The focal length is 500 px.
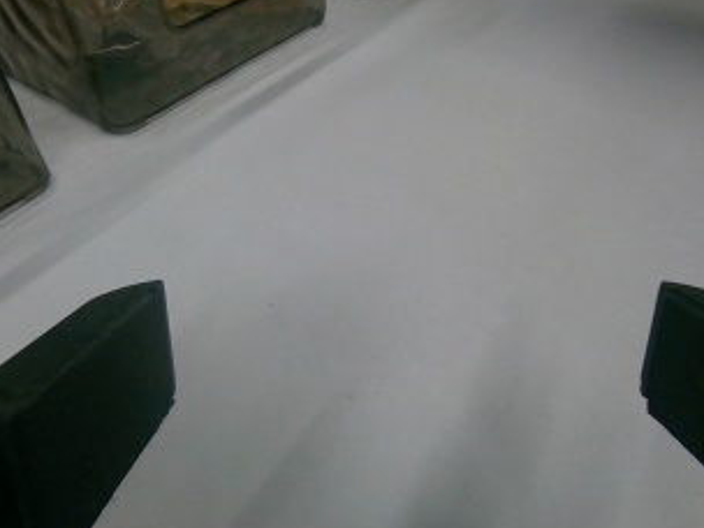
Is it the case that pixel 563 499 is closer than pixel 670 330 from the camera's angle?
No

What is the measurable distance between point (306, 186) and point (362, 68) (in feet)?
0.317

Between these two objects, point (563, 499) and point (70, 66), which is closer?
point (563, 499)

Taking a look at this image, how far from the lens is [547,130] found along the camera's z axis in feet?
0.782

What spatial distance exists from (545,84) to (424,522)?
23.1 centimetres

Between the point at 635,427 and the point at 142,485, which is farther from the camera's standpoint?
the point at 635,427

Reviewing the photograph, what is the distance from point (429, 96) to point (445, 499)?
18.8cm

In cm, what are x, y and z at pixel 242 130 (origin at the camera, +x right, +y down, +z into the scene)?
(-4.8, -5.8, 21.9)

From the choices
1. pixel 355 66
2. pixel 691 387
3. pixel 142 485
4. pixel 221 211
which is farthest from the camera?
pixel 355 66

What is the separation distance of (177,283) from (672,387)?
0.139 meters

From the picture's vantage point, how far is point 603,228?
19.8cm

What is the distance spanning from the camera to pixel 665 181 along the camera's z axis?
0.221m

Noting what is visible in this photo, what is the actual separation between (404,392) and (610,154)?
16.1cm

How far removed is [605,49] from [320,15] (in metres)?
0.172

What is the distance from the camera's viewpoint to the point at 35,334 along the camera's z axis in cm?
14.8

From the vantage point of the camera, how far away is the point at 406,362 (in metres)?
0.152

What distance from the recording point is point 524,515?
0.126m

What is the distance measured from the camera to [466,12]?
31.7cm

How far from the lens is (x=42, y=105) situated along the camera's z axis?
220 mm

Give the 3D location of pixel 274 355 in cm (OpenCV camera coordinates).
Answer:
(-2.3, 2.7, 15.0)

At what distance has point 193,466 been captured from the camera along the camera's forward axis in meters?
0.128

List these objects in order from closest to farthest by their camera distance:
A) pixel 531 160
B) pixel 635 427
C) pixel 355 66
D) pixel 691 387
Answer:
pixel 691 387
pixel 635 427
pixel 531 160
pixel 355 66

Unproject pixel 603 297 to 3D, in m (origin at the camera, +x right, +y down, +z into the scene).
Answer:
(0.089, 0.012, 0.175)
